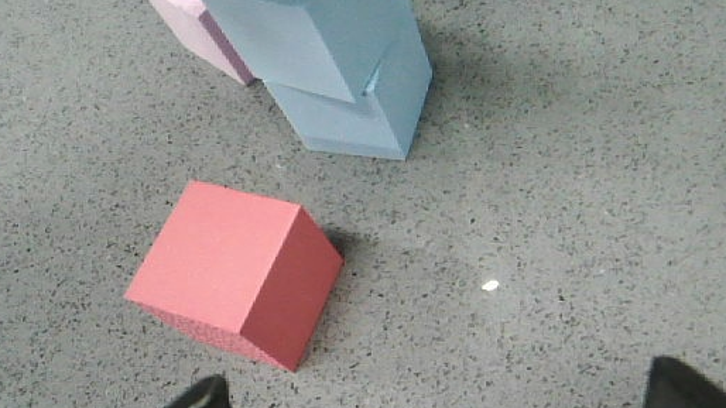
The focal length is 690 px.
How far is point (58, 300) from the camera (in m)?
0.383
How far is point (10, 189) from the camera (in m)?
0.428
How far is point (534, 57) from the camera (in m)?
0.393
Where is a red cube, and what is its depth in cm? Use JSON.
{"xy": [240, 267], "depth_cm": 29.7}
